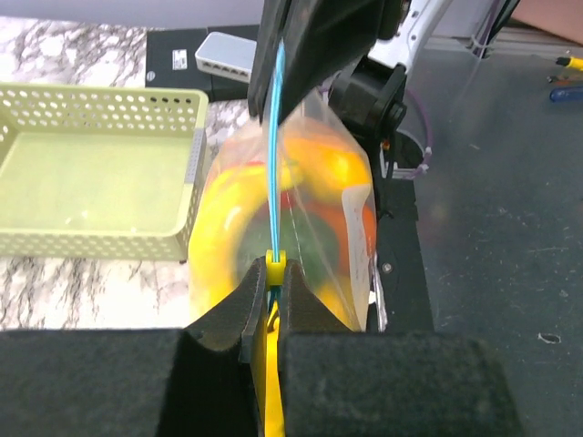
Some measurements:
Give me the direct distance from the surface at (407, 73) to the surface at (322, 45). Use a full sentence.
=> As the crow flies, the surface at (407, 73) to the surface at (322, 45) is 0.283 meters.
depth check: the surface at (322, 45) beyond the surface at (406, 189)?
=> No
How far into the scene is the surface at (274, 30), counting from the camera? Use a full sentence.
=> Measured from the camera, the surface at (274, 30) is 0.135 meters away.
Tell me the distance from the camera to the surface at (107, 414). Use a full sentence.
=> The camera sees the surface at (107, 414) at a depth of 0.029 meters.
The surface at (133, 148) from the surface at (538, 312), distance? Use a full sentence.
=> distance from the surface at (133, 148) to the surface at (538, 312) is roughly 0.568 meters
